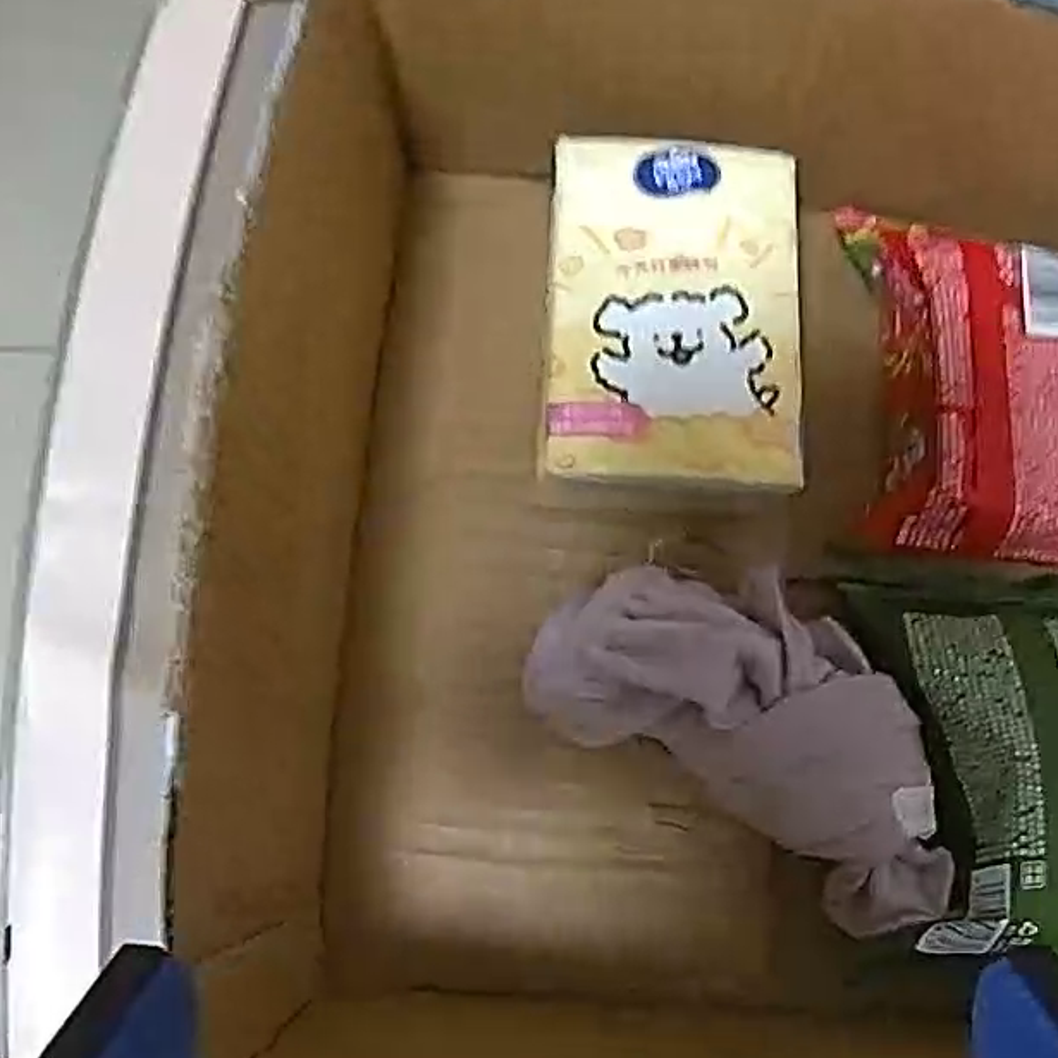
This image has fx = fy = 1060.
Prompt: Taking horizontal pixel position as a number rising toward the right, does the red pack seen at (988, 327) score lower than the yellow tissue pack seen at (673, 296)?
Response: no

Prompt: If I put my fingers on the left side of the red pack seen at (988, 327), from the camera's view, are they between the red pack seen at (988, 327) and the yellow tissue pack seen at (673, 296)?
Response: yes

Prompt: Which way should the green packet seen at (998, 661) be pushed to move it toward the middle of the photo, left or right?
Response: left

